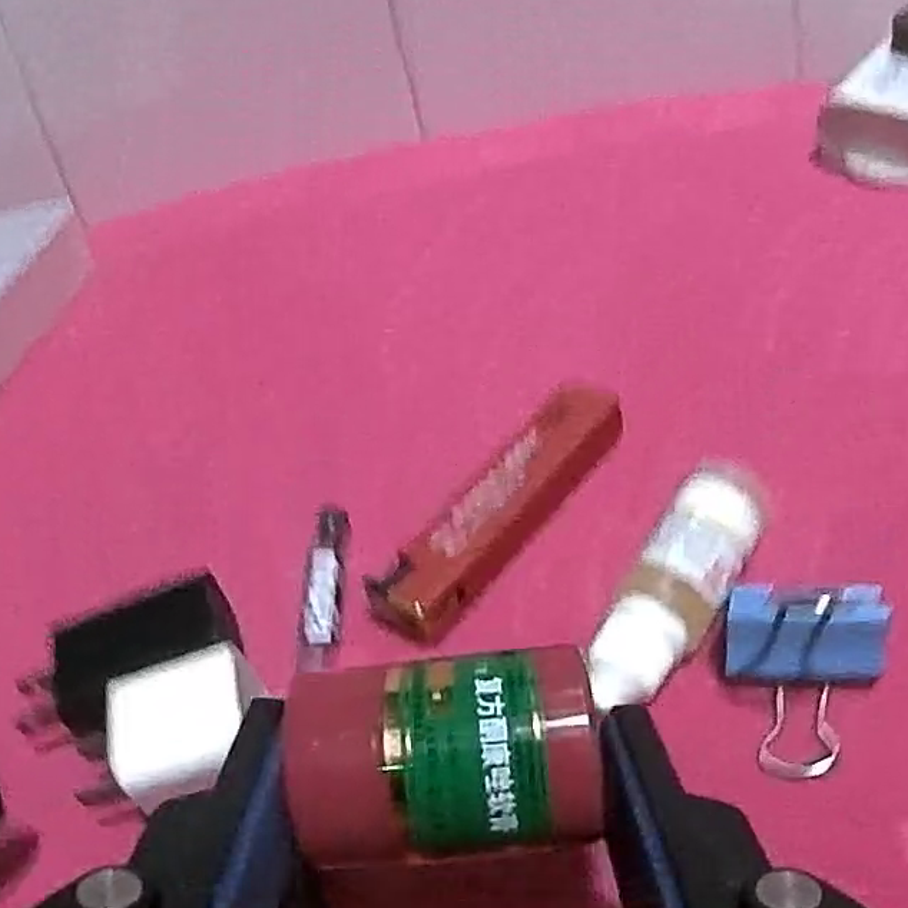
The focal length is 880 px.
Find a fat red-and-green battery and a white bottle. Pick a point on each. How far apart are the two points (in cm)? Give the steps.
Fat red-and-green battery: pixel (444, 759), depth ≈ 10.1 cm
White bottle: pixel (681, 595), depth ≈ 16.4 cm
Difference in the image plane ≈ 4.6 cm
Depth difference = 16.4 - 10.1 = 6.3 cm
Total distance = sqrt(difference in the image plane^2 + depth difference^2) = sqrt(4.6^2 + 6.3^2) = 7.8 cm
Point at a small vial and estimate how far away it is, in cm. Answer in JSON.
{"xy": [325, 590], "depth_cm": 19.9}
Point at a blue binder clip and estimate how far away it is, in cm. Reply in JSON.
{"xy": [809, 638], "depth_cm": 15.5}
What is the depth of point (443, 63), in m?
0.387
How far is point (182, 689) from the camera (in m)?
0.163
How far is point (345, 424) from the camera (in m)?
0.256
